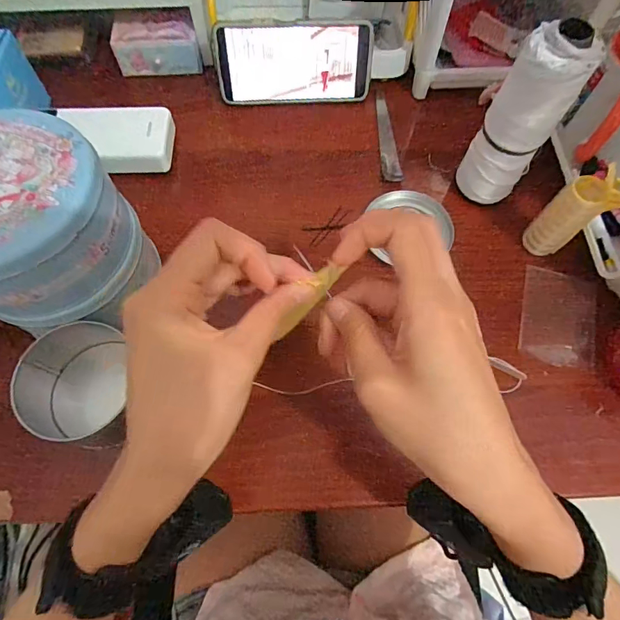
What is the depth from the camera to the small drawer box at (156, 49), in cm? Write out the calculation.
Opposite edges: (111, 50), (198, 47)
Actual size across the view ≈ 10.1 cm
Apparent size = √((198 - 111)² + (50 - 47)²) = 87 px
Focal length ≈ 420 px
Depth = focal length × actual size / apparent size = 420 × 10.1 / 87 = 48.8 cm
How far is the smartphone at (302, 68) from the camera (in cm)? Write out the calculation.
Opposite edges: (215, 63), (371, 61)
Actual size across the view ≈ 17.1 cm
Apparent size = √((371 - 215)² + (63 - 61)²) = 156 px
Depth = focal length × actual size / apparent size = 420 × 17.1 / 156 = 46.0 cm
